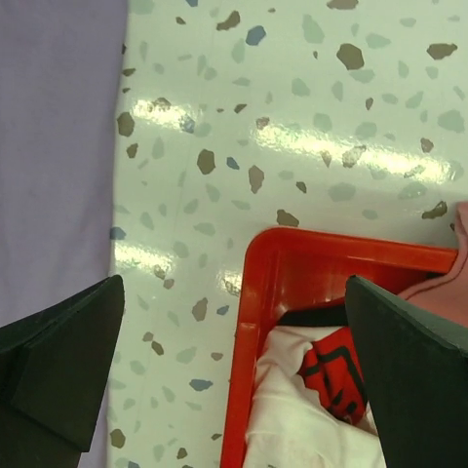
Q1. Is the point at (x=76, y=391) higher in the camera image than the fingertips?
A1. No.

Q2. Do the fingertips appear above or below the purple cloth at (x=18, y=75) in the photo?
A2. In the photo, the fingertips are below the purple cloth at (x=18, y=75).

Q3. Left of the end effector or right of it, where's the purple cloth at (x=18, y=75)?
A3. That's left.

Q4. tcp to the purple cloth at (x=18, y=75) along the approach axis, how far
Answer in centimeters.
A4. That'd be 21.6 cm.

